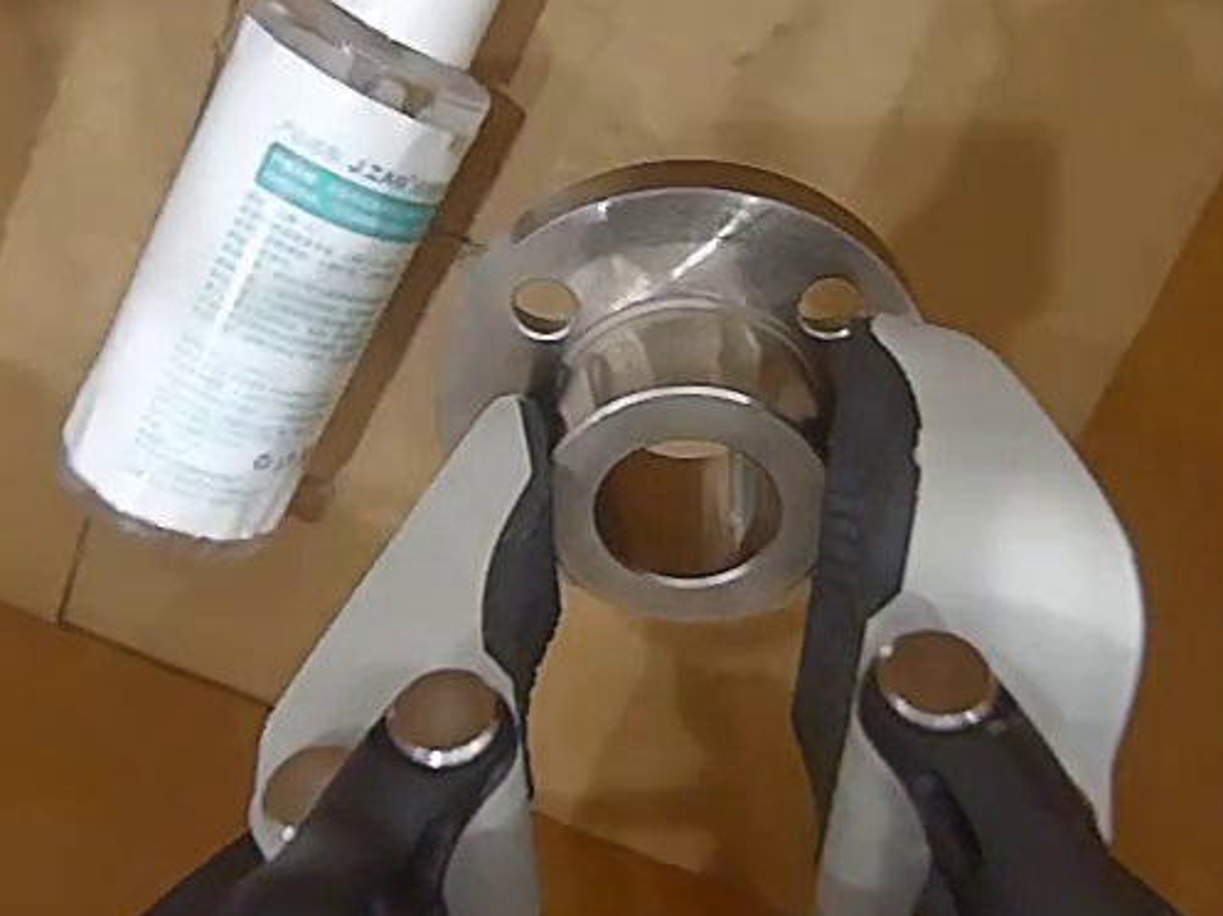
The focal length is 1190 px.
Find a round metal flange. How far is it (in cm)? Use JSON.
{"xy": [663, 304], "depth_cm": 12.3}
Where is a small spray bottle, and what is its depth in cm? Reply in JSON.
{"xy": [345, 104], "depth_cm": 17.3}
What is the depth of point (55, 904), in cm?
19.1
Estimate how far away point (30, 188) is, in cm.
21.8
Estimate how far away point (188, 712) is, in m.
0.239
